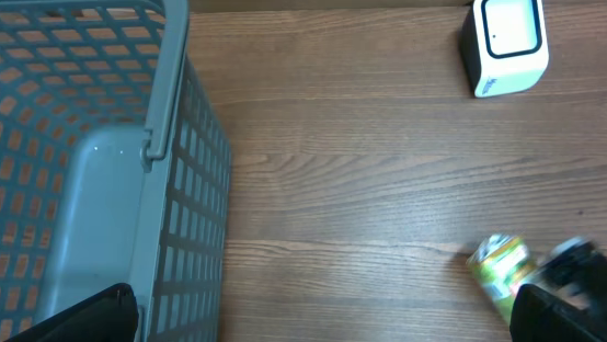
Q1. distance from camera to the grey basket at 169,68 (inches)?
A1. 9.7 in or so.

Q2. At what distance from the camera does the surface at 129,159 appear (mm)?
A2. Roughly 536 mm from the viewpoint.

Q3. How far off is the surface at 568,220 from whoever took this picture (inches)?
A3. I'd say 17.6 in.

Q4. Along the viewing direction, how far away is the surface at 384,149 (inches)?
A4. 19.9 in.

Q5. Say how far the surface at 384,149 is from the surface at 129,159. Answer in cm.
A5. I get 37.3 cm.

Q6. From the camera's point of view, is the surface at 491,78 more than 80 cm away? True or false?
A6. False.

